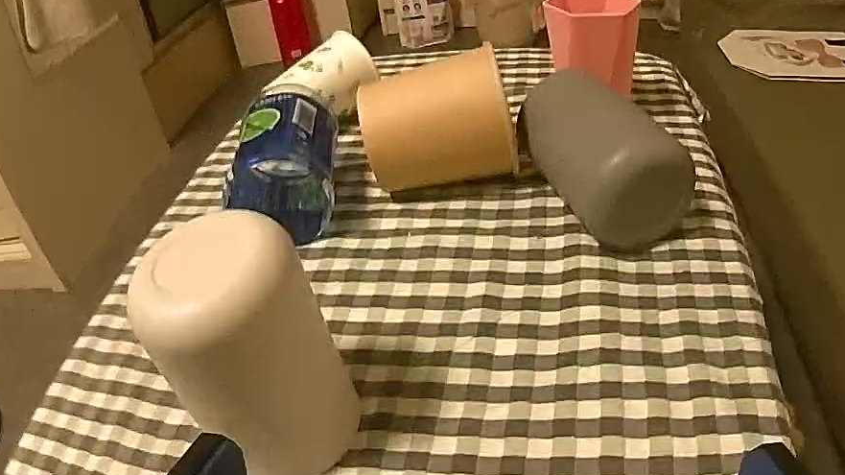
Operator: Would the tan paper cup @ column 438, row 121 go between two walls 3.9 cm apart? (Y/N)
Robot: N
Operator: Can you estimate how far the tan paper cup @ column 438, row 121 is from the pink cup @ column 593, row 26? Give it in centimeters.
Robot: roughly 12.7 cm
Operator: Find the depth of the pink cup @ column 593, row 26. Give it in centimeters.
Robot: Close to 36.6 cm.
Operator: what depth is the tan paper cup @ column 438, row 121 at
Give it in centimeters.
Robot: The camera is 33.7 cm from the tan paper cup @ column 438, row 121.
